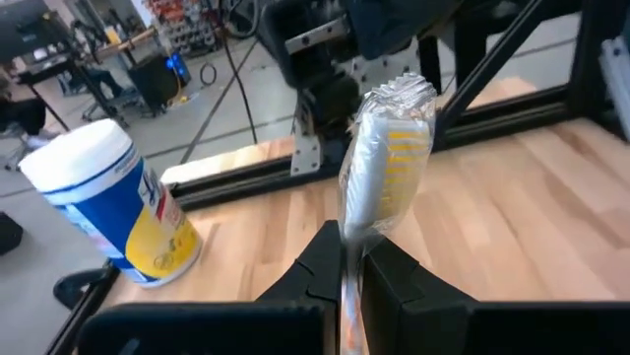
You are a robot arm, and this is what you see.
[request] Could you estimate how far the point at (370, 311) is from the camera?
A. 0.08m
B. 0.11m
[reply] A.
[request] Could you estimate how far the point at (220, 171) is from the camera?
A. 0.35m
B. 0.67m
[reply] B.
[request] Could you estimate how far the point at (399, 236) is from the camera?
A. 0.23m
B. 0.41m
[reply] B.
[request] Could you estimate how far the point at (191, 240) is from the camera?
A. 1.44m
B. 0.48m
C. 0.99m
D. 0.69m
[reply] B.
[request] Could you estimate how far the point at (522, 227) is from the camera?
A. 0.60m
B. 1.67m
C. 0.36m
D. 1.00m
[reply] C.
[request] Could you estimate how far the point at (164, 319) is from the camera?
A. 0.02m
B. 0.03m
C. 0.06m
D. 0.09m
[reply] B.
